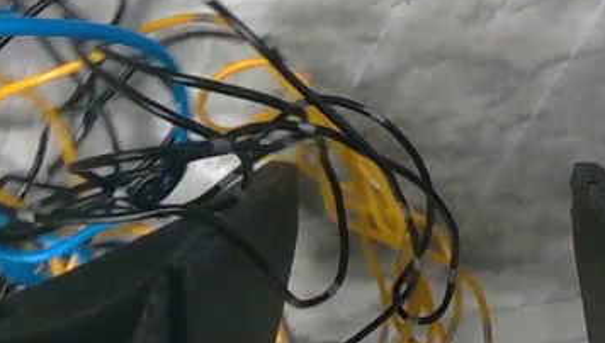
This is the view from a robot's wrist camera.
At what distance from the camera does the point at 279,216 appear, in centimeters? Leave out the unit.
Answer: 14
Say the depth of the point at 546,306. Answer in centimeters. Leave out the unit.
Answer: 16
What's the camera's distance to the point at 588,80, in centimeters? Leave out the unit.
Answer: 14
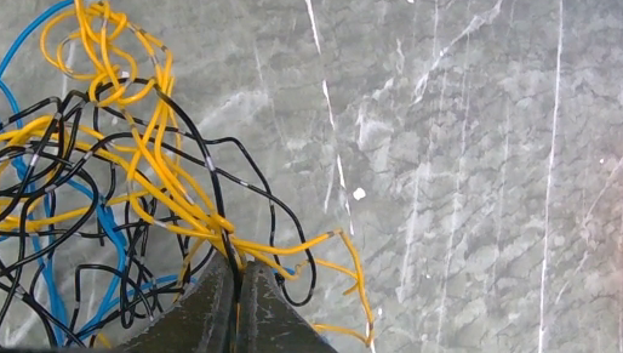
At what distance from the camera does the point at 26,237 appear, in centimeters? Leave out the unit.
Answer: 19
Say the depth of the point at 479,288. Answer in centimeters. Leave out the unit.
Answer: 30
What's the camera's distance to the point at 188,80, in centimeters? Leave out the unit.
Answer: 24
